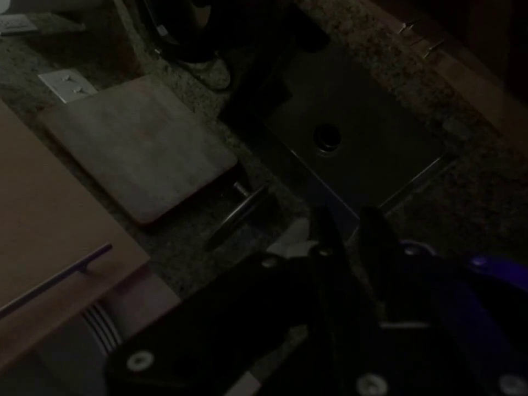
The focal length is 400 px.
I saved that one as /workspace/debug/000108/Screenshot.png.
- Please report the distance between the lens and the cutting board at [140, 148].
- Approx. 1082 millimetres
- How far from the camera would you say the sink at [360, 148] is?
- Approx. 1141 millimetres
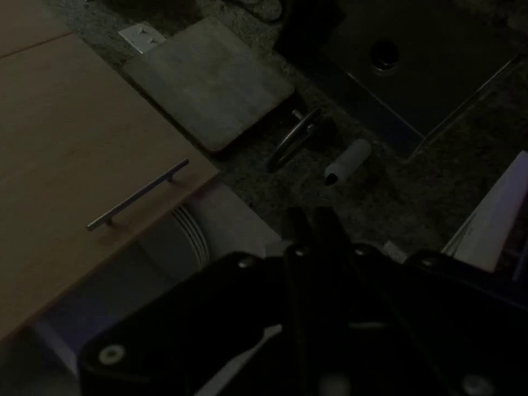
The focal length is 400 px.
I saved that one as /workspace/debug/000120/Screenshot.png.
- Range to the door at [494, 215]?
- Approx. 329 millimetres
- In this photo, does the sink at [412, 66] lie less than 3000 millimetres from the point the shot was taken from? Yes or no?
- Yes
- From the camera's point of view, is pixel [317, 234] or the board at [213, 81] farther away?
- The board at [213, 81]
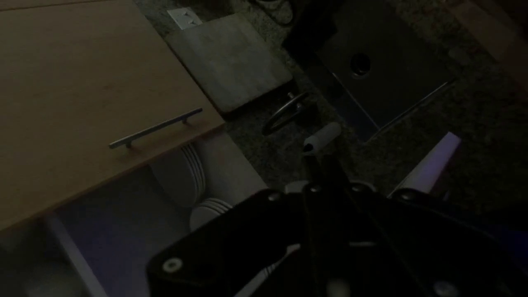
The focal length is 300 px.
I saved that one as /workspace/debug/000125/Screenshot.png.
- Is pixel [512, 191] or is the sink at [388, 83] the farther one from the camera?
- The sink at [388, 83]
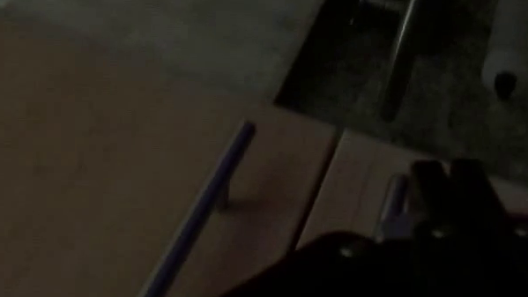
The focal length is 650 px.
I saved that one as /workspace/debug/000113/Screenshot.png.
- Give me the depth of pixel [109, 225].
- Approx. 355 millimetres
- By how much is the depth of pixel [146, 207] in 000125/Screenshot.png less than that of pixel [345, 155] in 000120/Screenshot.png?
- 401 millimetres
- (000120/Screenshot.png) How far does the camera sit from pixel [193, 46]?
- Approx. 1263 millimetres
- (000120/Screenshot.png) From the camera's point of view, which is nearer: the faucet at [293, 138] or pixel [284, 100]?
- The faucet at [293, 138]
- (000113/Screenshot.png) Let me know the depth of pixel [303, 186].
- Approx. 373 millimetres
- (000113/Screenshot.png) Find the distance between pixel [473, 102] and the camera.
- Approx. 853 millimetres
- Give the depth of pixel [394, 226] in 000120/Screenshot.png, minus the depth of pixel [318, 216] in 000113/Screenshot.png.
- 821 millimetres
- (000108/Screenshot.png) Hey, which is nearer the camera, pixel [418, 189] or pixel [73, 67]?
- Pixel [418, 189]
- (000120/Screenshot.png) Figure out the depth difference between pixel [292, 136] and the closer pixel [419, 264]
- Approx. 812 millimetres
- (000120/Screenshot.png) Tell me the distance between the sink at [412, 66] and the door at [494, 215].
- Approx. 946 millimetres
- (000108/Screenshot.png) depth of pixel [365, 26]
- Approx. 863 millimetres
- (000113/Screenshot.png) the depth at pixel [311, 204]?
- Approx. 372 millimetres
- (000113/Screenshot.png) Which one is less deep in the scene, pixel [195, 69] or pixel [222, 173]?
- Pixel [222, 173]
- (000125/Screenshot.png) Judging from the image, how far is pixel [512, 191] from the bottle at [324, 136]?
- Approx. 591 millimetres
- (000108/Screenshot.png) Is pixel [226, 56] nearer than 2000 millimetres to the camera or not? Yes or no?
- Yes
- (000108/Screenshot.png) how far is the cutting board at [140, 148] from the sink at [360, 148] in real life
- Approx. 605 millimetres
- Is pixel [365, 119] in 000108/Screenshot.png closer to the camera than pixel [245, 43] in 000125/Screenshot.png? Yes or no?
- Yes
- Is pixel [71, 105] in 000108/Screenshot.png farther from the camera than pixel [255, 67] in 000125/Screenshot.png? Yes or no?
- No
